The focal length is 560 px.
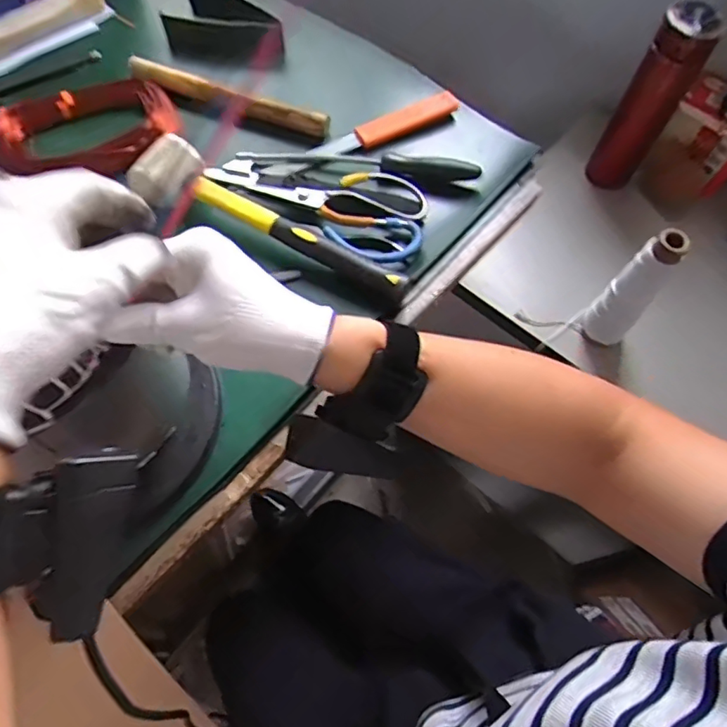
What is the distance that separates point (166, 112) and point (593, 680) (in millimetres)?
625

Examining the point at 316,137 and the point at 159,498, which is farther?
the point at 316,137

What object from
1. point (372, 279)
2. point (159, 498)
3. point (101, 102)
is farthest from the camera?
point (101, 102)

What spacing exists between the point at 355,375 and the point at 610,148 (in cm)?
69.3

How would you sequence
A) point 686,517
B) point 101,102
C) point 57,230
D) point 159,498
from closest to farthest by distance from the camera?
1. point 57,230
2. point 686,517
3. point 159,498
4. point 101,102

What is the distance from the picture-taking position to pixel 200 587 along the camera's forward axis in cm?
120.7

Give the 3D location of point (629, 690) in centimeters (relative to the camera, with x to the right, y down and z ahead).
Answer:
(12.4, 15.2, 25.9)

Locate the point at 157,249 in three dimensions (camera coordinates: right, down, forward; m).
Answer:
(-0.097, -0.054, 0.264)

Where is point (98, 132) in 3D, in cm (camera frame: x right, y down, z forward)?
(-30.0, -26.2, 63.3)

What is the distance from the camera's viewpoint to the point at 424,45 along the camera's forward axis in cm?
138.4

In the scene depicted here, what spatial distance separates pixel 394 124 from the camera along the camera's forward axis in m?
0.619

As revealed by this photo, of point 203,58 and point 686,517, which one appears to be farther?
point 203,58

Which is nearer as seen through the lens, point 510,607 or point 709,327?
point 510,607

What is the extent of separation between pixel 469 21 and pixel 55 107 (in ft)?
3.137

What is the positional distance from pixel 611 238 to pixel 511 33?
44.9 cm

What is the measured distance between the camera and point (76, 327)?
0.213m

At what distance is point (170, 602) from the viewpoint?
1201 mm

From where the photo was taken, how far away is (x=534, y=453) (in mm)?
339

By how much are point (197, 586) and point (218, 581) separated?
1.90 inches

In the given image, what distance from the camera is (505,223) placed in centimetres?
59.2

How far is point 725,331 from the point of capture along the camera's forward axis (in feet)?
2.708

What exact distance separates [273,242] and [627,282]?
0.402 meters

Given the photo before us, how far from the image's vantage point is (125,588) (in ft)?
1.325
